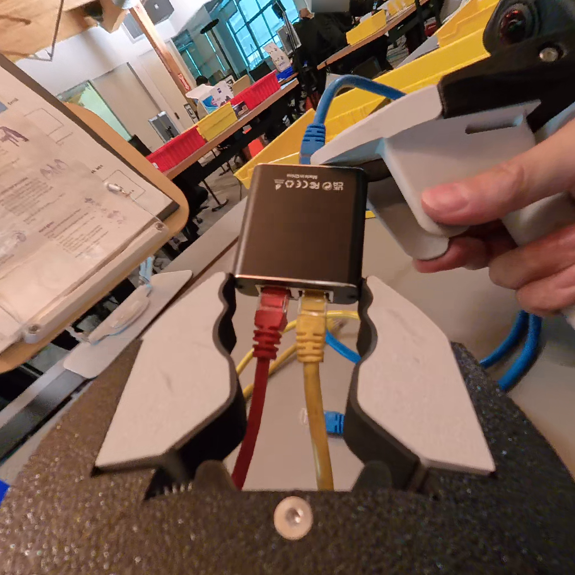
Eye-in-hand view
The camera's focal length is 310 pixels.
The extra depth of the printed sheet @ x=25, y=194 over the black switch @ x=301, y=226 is 27.4 centimetres.
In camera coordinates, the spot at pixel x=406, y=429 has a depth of 6.4 centimetres.
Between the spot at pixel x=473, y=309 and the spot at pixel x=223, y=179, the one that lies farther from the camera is the spot at pixel x=223, y=179.
